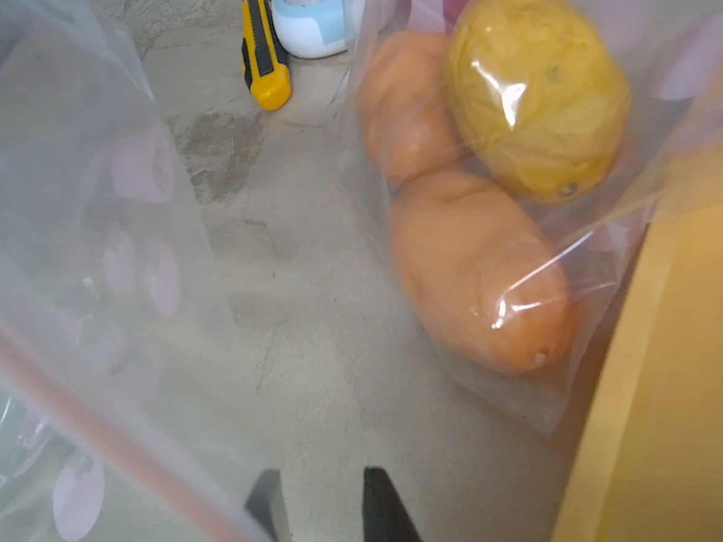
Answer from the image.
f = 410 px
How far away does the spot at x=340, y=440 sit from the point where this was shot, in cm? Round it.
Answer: 20 centimetres
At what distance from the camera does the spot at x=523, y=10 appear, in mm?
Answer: 160 millimetres
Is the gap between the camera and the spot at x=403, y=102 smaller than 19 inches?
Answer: Yes
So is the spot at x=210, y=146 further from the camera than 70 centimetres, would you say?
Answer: No
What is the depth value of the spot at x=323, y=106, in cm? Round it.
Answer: 30 centimetres
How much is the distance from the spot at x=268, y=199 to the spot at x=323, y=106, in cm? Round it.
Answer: 8 centimetres
